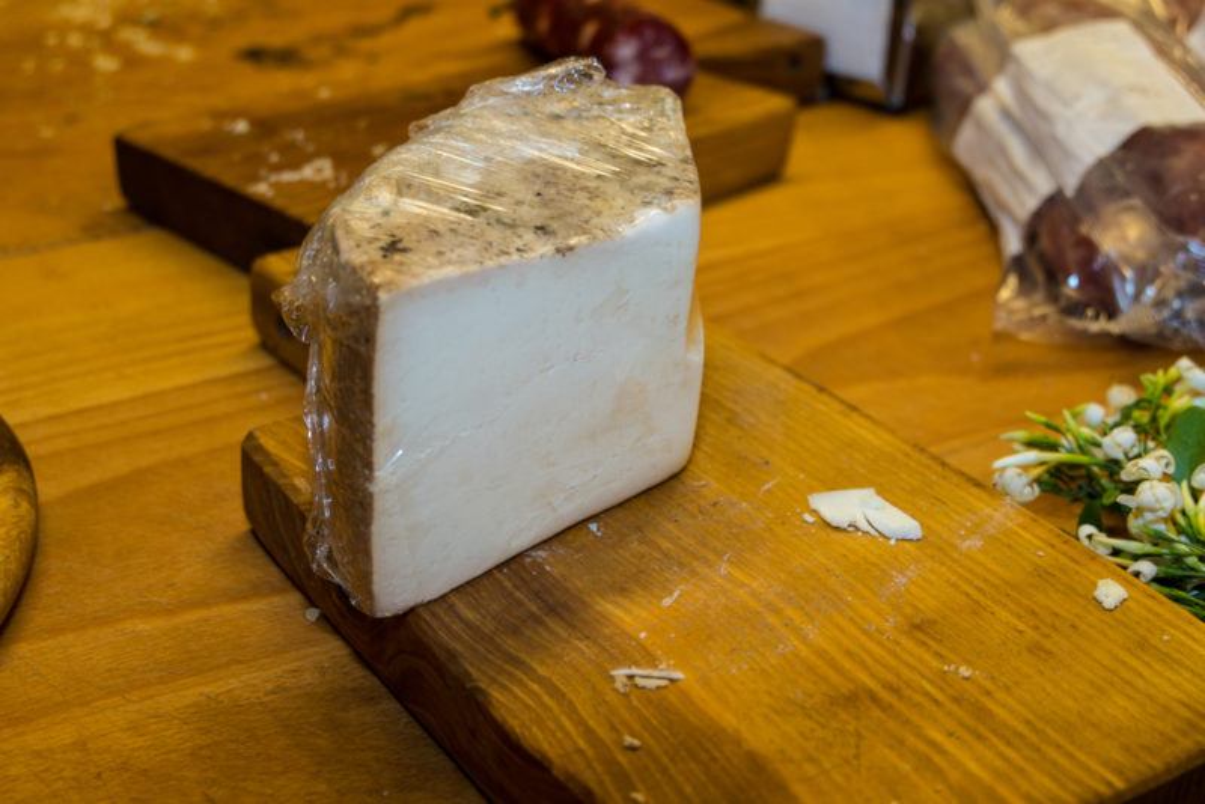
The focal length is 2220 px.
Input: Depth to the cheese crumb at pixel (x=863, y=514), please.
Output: approximately 24.8 inches
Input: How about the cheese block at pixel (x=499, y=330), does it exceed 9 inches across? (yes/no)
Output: no
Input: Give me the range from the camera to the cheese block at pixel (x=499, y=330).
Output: approximately 22.2 inches
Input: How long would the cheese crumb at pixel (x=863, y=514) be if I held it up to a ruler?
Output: approximately 1.3 inches
